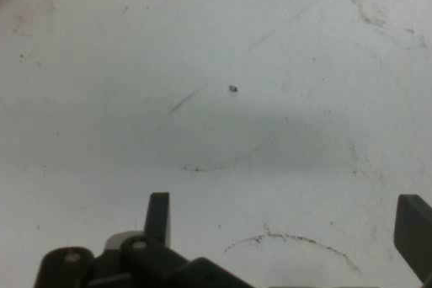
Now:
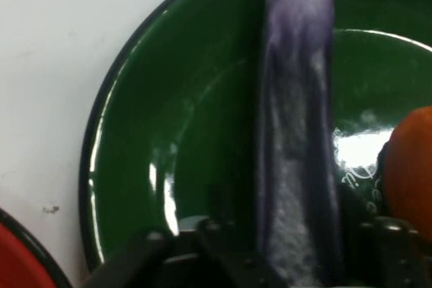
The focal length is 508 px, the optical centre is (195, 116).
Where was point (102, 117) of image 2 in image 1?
out of view
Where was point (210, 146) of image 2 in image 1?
out of view
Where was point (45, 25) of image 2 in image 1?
out of view
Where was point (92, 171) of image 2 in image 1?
out of view
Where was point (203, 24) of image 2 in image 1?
out of view
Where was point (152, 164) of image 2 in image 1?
out of view
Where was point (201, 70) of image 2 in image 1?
out of view
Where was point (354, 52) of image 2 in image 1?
out of view
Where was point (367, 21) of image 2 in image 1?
out of view
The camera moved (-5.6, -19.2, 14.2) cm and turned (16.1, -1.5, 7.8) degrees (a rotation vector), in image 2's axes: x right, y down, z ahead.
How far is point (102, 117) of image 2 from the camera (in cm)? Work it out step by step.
Match in image 1: out of view, so can't triangulate
Estimated depth ≈ 21.0 cm
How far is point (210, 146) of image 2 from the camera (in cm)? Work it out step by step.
Match in image 1: out of view, so can't triangulate
Estimated depth ≈ 23.8 cm
